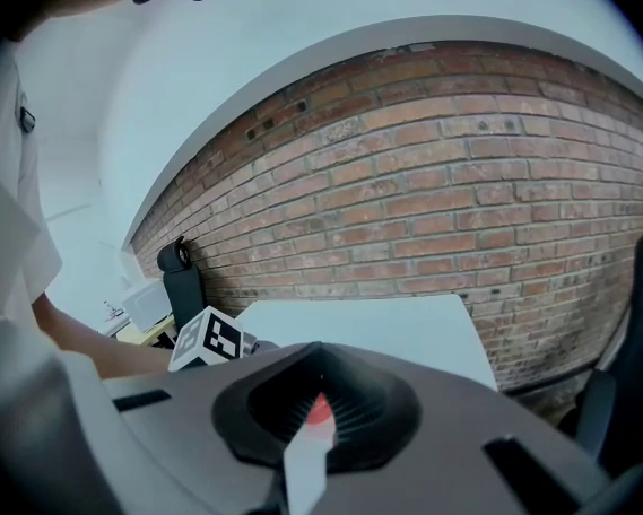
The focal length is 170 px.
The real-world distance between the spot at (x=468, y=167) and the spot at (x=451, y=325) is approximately 375 millimeters.
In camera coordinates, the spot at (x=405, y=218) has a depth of 401 millimeters.
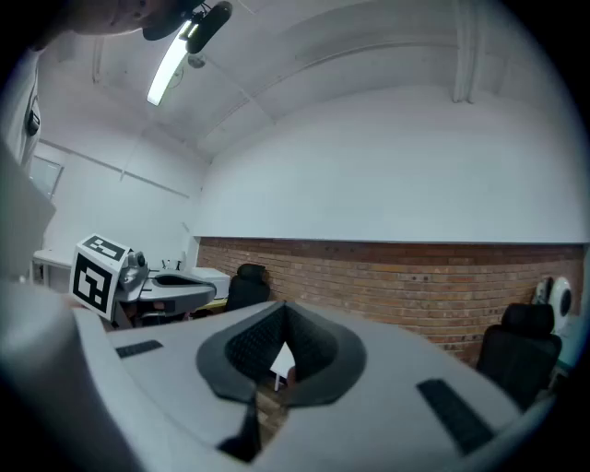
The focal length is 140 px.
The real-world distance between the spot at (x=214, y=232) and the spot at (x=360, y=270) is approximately 1704 millimeters.
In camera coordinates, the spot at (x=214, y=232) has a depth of 1668 millimeters.
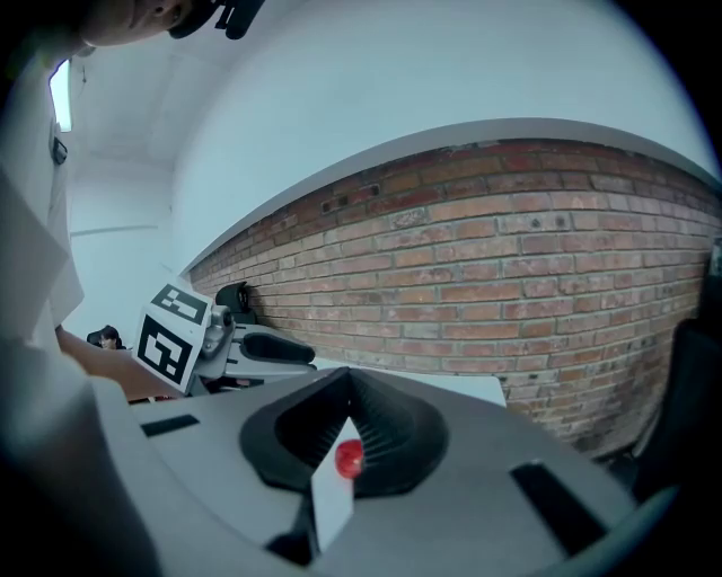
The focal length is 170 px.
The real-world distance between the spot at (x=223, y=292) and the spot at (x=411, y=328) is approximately 984 millimeters.
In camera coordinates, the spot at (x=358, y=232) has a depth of 534 millimeters.
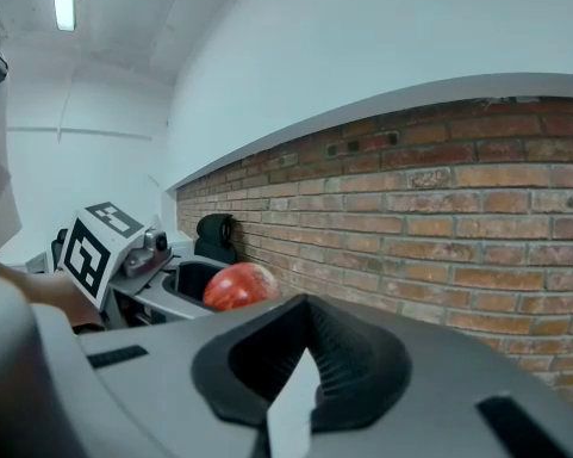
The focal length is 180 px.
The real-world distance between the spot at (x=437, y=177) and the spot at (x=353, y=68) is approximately 316 millimeters.
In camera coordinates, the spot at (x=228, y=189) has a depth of 1022 millimeters.
